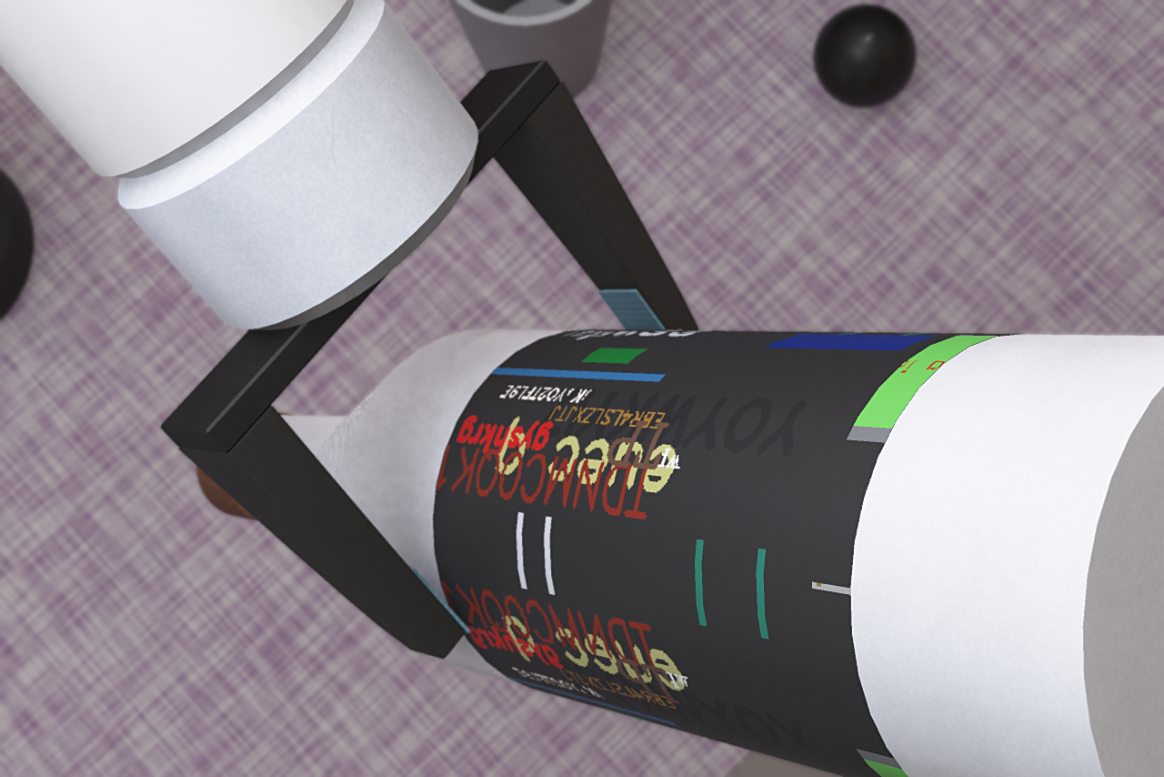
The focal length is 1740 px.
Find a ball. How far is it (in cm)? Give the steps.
Pixel: (864, 55)
Opposite edges: (817, 38), (912, 74)
Apparent size = √((912 − 817)² + (74 − 38)²) = 102 px
Real size ≈ 3.9 cm
Depth = focal length × real size ÷ apparent size = 1740 × 3.9 ÷ 102 = 66.5 cm
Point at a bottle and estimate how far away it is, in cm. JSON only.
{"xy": [792, 534], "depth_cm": 26.4}
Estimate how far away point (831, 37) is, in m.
0.661
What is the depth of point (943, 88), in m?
0.691
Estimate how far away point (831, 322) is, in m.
0.672
